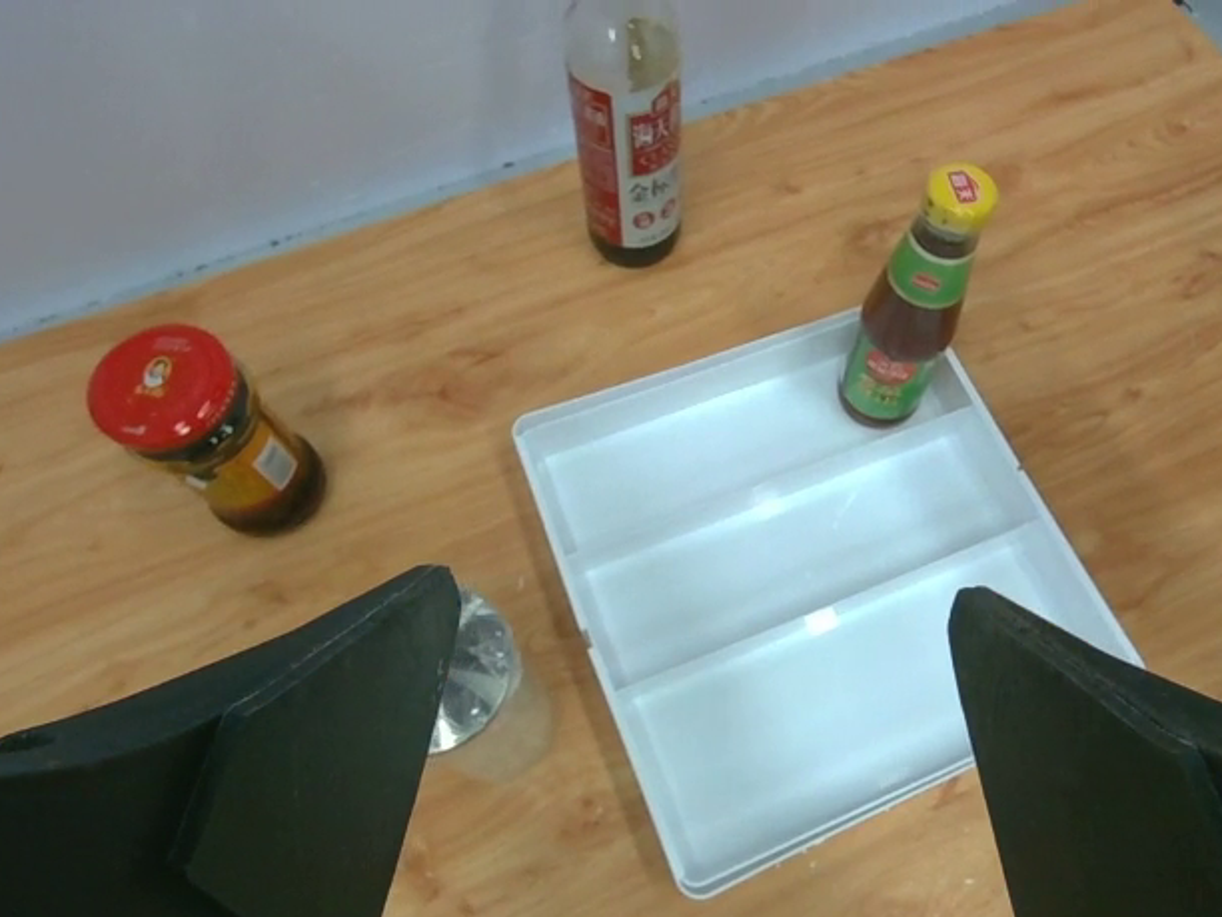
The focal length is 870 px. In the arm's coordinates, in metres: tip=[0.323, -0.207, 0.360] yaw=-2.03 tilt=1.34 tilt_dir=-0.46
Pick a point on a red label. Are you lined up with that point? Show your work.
Red label: pixel (592, 100)
Spot straight below the gripper: (695, 814)
Offset right in the picture ~ -0.066 m
Offset up in the picture ~ 0.348 m
Picture right, in the arm's axes = (cos(yaw), sin(yaw)) = (cos(-2.03), sin(-2.03)) = (-0.443, -0.896)
Picture up, in the arm's axes = (-sin(yaw), cos(yaw)) = (0.896, -0.443)
Move = offset right * picture right + offset up * picture up = -0.066 * (-0.443, -0.896) + 0.348 * (0.896, -0.443) = (0.341, -0.095) m
New position = tip + move = (0.323, -0.207) + (0.341, -0.095) = (0.664, -0.302) m
Distance to move = sqrt(0.341**2 + (-0.095)**2) = 0.354 m
Lined up (within 0.02 m)? 0.354 >= 0.02, so no
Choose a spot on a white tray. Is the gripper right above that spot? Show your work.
White tray: pixel (773, 534)
Spot straight below the gripper: (695, 814)
Offset right in the picture ~ 0.043 m
Offset up in the picture ~ 0.161 m
Picture right, in the arm's axes = (cos(yaw), sin(yaw)) = (cos(-2.03), sin(-2.03)) = (-0.443, -0.896)
Picture up, in the arm's axes = (-sin(yaw), cos(yaw)) = (0.896, -0.443)
Move = offset right * picture right + offset up * picture up = 0.043 * (-0.443, -0.896) + 0.161 * (0.896, -0.443) = (0.125, -0.110) m
New position = tip + move = (0.323, -0.207) + (0.125, -0.110) = (0.448, -0.317) m
Distance to move = sqrt(0.125**2 + (-0.110)**2) = 0.167 m
Lined up (within 0.02 m)? 0.167 >= 0.02, so no
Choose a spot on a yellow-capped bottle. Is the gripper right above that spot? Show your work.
Yellow-capped bottle: pixel (909, 314)
Spot straight below the gripper: (695, 814)
Offset right in the picture ~ 0.105 m
Offset up in the picture ~ 0.233 m
Picture right, in the arm's axes = (cos(yaw), sin(yaw)) = (cos(-2.03), sin(-2.03)) = (-0.443, -0.896)
Picture up, in the arm's axes = (-sin(yaw), cos(yaw)) = (0.896, -0.443)
Move = offset right * picture right + offset up * picture up = 0.105 * (-0.443, -0.896) + 0.233 * (0.896, -0.443) = (0.162, -0.197) m
New position = tip + move = (0.323, -0.207) + (0.162, -0.197) = (0.485, -0.404) m
Distance to move = sqrt(0.162**2 + (-0.197)**2) = 0.255 m
Lined up (within 0.02 m)? 0.255 >= 0.02, so no
